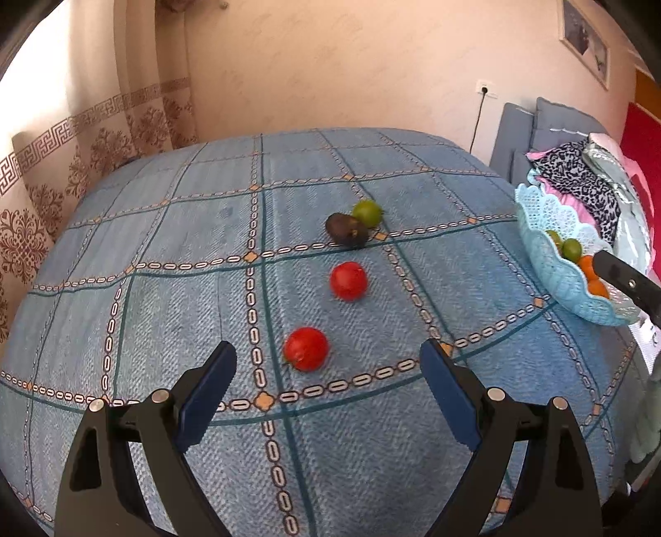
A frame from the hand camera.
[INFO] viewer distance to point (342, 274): 18 cm
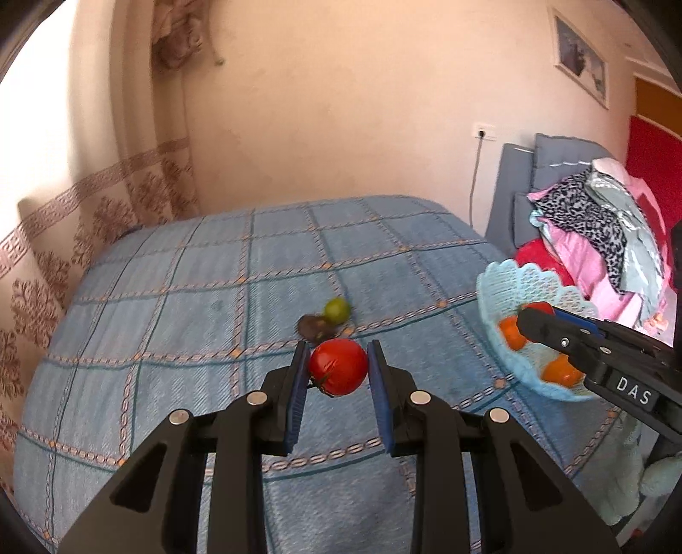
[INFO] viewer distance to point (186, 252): 41 cm
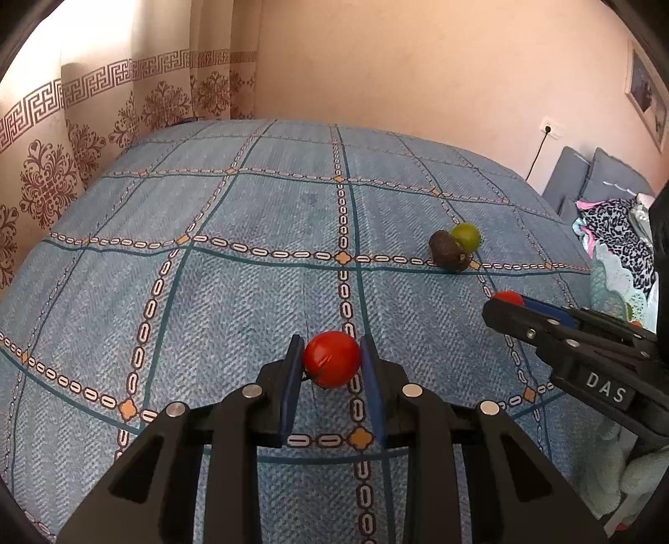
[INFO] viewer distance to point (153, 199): 21 cm
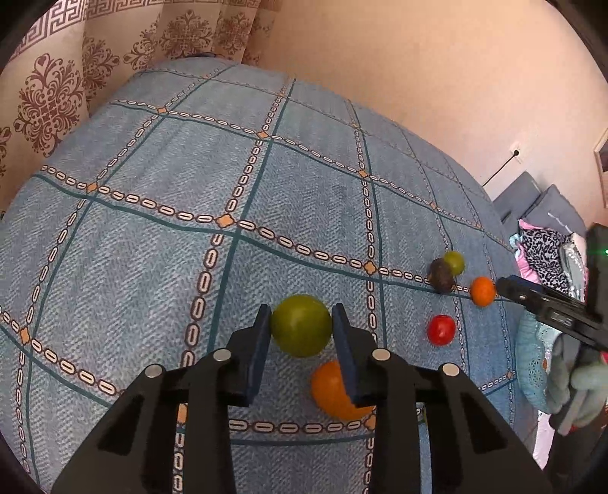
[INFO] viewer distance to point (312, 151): 25 cm
